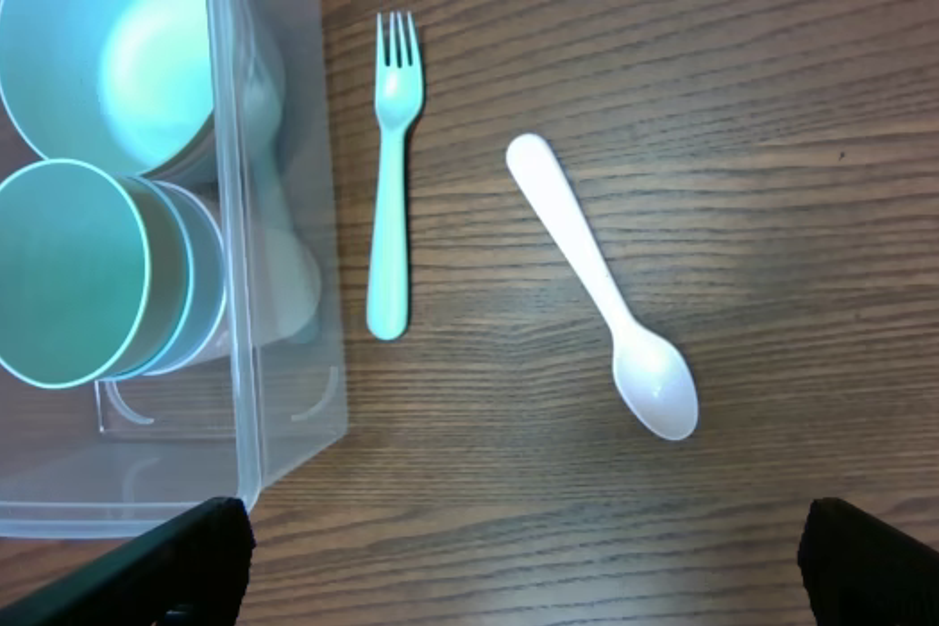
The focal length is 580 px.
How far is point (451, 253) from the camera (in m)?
0.294
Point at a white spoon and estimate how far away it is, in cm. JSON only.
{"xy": [651, 372], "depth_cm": 26.6}
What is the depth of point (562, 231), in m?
0.276
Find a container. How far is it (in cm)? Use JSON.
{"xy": [63, 483], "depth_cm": 26.8}
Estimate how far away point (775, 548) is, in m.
0.268
